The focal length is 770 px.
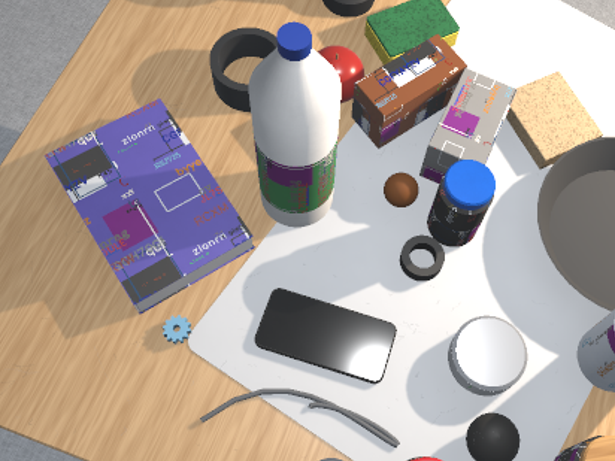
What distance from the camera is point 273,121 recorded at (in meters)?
0.717

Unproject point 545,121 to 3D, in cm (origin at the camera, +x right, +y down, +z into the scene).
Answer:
(30.5, -14.0, 96.0)

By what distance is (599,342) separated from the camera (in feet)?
2.601

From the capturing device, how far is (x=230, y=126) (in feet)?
3.236

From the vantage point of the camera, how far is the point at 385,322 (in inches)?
34.41

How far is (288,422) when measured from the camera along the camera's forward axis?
0.840 m

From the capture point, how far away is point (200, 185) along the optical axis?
91.4 cm

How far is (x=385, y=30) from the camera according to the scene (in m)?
1.001

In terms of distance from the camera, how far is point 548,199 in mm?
921

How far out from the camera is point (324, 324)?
34.39 inches

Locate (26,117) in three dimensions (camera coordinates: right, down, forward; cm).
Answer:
(-59.1, -24.1, 168.6)

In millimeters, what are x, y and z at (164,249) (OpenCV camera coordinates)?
(-159, 21, 882)

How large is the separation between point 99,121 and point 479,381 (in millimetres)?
562
